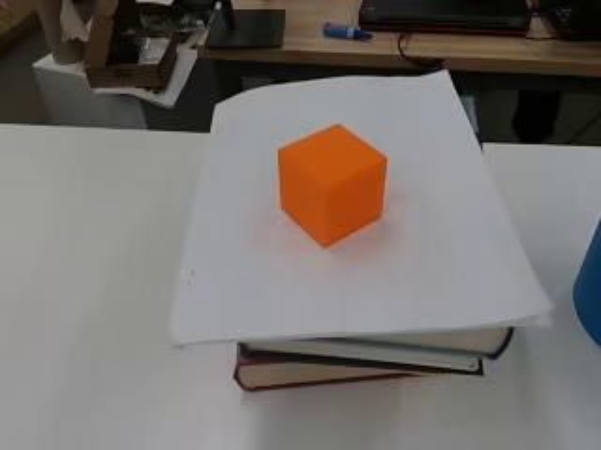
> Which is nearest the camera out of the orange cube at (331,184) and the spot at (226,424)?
The orange cube at (331,184)
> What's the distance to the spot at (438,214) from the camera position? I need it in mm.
381 mm
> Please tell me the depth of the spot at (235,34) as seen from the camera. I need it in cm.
122 cm
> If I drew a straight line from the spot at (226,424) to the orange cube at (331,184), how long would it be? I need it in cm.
24 cm
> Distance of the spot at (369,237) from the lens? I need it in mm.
369 mm
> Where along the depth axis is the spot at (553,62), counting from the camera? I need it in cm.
110 cm
